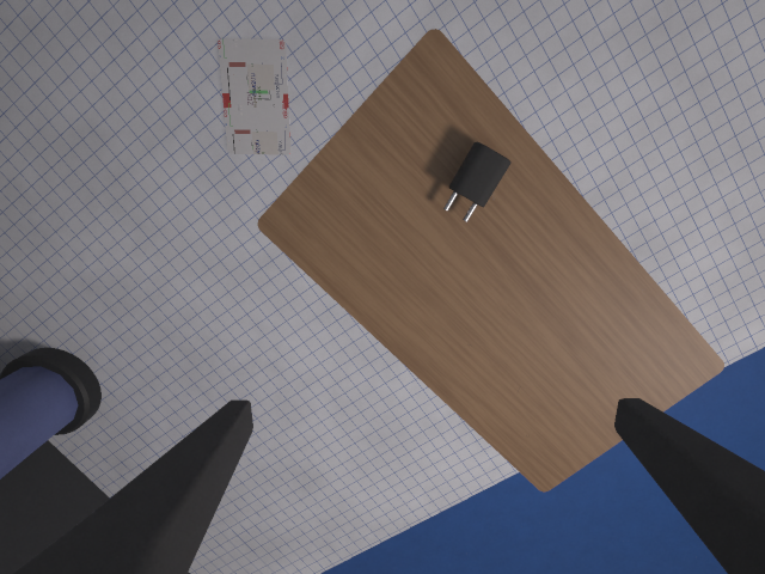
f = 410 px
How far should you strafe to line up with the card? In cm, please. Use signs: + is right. -11.8
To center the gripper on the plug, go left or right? right
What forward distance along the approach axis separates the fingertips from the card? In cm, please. 28.5
